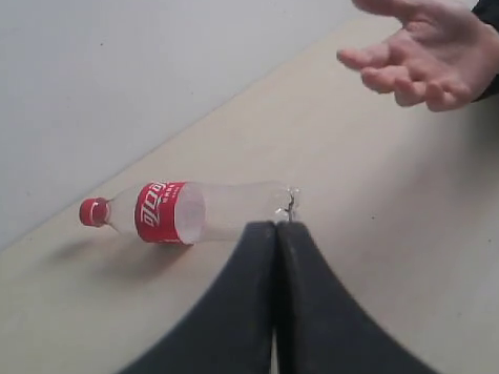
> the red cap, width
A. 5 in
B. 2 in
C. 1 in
C.
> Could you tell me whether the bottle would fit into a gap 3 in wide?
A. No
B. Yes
B.
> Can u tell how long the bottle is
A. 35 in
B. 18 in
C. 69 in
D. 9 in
D.
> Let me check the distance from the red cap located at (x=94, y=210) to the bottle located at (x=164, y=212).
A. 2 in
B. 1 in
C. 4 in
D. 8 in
C.
